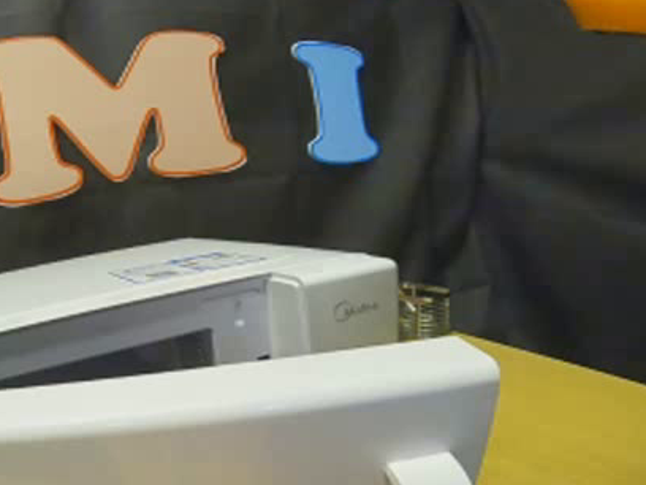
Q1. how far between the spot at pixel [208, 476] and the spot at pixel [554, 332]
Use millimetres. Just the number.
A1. 913

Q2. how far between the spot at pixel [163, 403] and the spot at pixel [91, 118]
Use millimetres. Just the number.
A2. 603

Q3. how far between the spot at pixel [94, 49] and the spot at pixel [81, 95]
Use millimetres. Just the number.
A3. 83

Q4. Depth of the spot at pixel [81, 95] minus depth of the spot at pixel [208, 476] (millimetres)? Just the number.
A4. 478

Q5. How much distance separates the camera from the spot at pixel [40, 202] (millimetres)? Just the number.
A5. 572

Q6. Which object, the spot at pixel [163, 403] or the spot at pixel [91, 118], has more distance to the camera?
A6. spot at pixel [91, 118]

